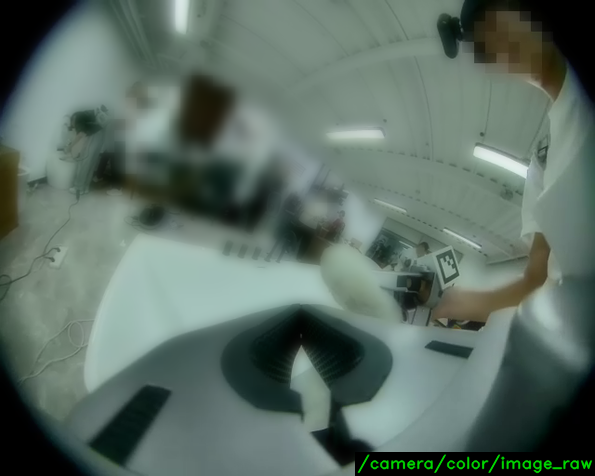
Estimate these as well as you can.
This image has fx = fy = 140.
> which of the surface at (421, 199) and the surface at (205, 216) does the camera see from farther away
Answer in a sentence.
Of the surface at (421, 199) and the surface at (205, 216), the one with the larger depth is the surface at (421, 199).
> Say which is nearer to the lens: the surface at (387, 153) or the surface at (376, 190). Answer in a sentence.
For the surface at (387, 153) versus the surface at (376, 190), closer to the camera is the surface at (387, 153).
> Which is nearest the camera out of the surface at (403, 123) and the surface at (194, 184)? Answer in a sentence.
Looking at the surface at (403, 123) and the surface at (194, 184), the camera sits closer to the surface at (403, 123).
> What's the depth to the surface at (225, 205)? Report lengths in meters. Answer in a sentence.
Measured from the camera, the surface at (225, 205) is 2.9 m away.
